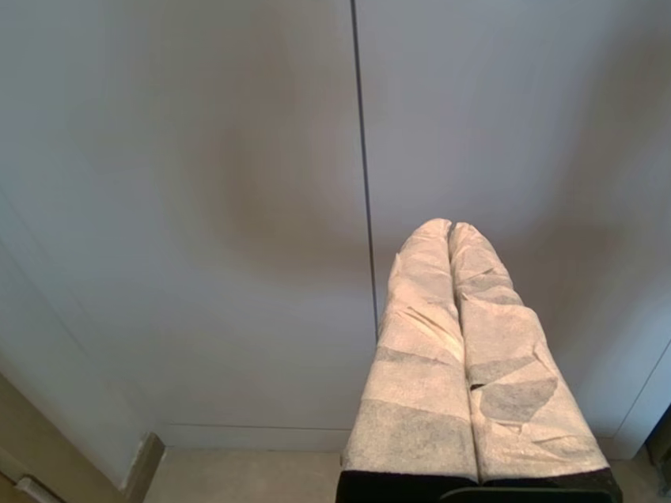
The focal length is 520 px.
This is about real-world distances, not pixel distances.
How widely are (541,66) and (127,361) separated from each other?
0.786 meters

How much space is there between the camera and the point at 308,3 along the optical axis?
475 millimetres

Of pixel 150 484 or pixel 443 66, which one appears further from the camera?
pixel 150 484

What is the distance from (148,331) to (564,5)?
2.378 feet

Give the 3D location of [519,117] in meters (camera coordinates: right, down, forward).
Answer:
(0.192, -0.141, 0.523)

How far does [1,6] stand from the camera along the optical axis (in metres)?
0.509

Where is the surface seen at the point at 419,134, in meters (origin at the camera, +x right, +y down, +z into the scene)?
(0.091, -0.126, 0.552)

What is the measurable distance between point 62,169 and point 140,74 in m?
0.170

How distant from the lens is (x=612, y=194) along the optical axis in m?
0.572

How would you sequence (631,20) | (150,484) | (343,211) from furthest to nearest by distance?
(150,484)
(343,211)
(631,20)

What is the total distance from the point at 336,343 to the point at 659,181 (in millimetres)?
518

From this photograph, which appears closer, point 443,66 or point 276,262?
point 443,66

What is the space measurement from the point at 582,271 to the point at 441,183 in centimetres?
24.6

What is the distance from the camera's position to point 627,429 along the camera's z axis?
94.2cm

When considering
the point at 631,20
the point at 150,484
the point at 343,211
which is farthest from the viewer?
the point at 150,484

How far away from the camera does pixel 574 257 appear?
2.115 feet

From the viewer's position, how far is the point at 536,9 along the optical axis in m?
0.449

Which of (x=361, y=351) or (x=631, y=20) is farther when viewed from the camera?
(x=361, y=351)

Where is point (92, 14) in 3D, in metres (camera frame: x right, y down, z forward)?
(-0.218, -0.216, 0.506)

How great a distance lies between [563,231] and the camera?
61.8cm

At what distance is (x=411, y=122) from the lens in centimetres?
54.4

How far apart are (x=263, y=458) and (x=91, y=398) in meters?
0.382

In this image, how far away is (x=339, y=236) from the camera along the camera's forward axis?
26.28 inches
